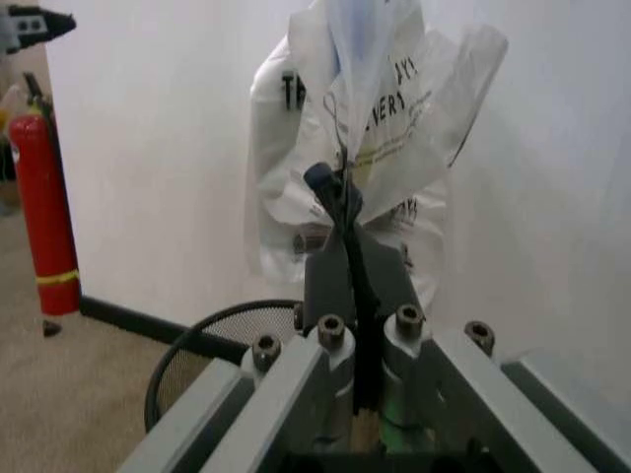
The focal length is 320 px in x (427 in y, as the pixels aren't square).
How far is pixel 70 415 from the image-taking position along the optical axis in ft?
2.072

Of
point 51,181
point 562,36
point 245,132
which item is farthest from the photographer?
point 51,181

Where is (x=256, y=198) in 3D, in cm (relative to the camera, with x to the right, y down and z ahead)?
(-10.3, -5.3, 58.2)

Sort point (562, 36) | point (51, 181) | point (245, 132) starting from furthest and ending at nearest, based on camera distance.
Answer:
point (51, 181)
point (245, 132)
point (562, 36)

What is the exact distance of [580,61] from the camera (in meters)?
0.449

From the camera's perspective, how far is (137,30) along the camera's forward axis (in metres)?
0.676

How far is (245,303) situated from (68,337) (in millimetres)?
513

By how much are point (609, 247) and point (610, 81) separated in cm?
18.2

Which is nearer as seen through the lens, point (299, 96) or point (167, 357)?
point (299, 96)

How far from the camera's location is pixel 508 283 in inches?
21.11

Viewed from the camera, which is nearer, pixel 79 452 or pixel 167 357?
pixel 79 452

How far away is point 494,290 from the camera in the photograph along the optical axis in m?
0.545

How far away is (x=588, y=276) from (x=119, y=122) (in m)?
0.948

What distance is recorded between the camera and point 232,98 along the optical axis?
0.634 metres

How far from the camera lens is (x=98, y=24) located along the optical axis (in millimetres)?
706

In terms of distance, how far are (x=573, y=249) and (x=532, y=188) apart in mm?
95

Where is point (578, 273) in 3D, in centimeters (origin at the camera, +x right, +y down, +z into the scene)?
(41.7, 4.2, 50.0)

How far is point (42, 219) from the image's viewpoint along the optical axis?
86.3 centimetres

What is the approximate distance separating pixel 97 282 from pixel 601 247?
1.116m

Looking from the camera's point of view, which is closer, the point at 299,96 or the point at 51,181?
the point at 299,96

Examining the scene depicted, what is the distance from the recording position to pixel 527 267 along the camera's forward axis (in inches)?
20.56

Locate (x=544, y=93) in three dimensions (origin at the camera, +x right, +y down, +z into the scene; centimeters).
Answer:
(34.1, -16.0, 46.9)

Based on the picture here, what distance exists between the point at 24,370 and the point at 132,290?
253 mm
